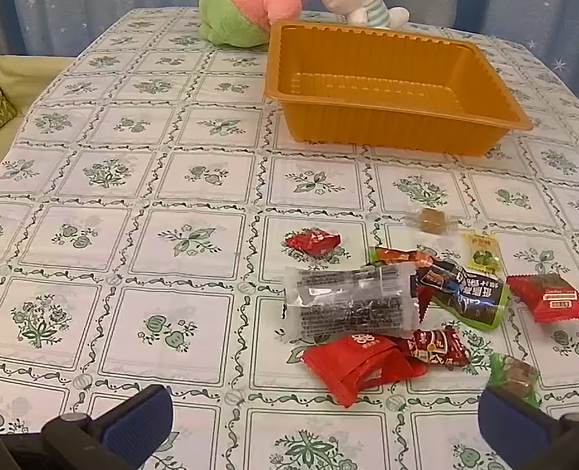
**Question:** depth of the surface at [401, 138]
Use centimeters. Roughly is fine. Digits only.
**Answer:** 46

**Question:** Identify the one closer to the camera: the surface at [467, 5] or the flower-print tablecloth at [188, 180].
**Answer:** flower-print tablecloth at [188, 180]

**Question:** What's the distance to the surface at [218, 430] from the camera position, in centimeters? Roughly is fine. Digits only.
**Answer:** 26

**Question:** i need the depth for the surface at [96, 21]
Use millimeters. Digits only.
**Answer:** 1101

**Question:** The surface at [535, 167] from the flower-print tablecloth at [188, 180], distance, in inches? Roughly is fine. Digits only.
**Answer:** 15

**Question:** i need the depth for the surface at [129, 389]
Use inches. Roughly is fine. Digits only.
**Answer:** 11

